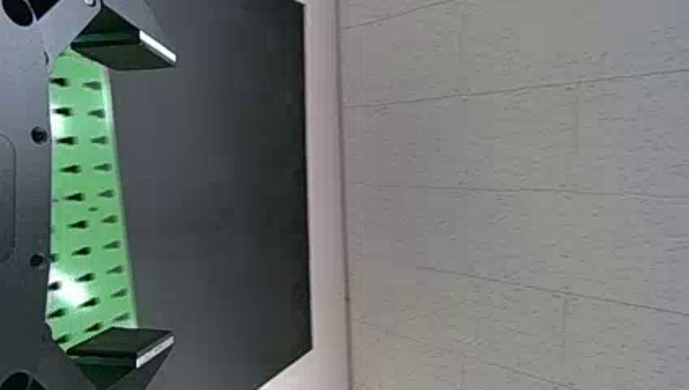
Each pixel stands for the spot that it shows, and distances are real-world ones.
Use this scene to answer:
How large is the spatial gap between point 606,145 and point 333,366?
123.8 centimetres

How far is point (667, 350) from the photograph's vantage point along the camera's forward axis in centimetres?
89.9

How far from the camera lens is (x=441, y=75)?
3.732ft

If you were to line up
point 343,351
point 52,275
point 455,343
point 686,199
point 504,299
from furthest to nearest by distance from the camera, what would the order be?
point 343,351 → point 455,343 → point 504,299 → point 686,199 → point 52,275

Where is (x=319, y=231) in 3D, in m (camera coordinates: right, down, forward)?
(-0.091, 0.128, 1.319)

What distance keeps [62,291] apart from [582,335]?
1270 millimetres

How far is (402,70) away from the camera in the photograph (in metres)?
1.211

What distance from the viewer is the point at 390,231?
1.329 metres

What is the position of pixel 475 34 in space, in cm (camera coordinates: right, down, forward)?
(40.0, -49.4, 105.9)

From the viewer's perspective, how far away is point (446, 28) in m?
1.105

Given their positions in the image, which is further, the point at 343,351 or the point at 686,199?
the point at 343,351

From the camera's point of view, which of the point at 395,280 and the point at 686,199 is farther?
the point at 395,280

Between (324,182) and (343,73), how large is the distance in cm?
42.8

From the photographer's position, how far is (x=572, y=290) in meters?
1.003

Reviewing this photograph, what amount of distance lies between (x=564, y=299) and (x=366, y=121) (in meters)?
0.867

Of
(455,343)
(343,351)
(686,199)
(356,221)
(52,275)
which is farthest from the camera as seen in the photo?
(343,351)

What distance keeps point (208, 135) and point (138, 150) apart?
17.5 cm

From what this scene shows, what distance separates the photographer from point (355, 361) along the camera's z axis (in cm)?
153.0

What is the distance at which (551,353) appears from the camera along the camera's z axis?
1059 mm

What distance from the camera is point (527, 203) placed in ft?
3.421

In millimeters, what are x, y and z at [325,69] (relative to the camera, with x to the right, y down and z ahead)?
(-65, -474, 1292)

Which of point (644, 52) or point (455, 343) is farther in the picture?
point (455, 343)

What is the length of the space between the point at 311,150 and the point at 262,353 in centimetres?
69.1
